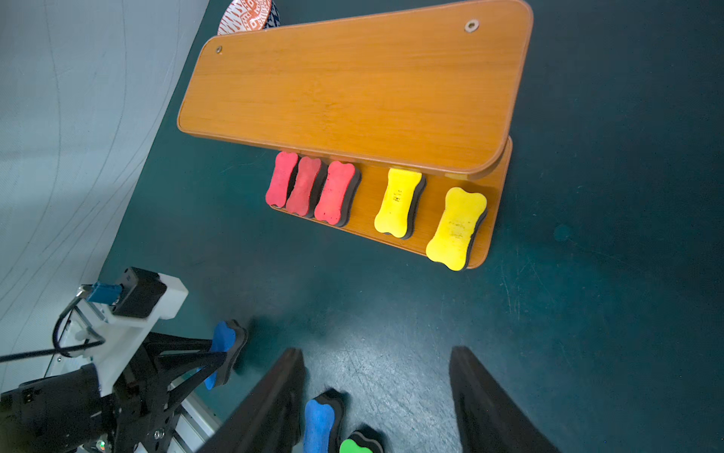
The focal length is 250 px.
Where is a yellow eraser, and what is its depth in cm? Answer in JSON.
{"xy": [451, 242], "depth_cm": 23.6}
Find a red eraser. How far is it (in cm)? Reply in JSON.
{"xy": [343, 175], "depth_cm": 30.3}
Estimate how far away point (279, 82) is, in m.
0.204
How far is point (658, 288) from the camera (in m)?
0.196
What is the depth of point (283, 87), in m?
0.201
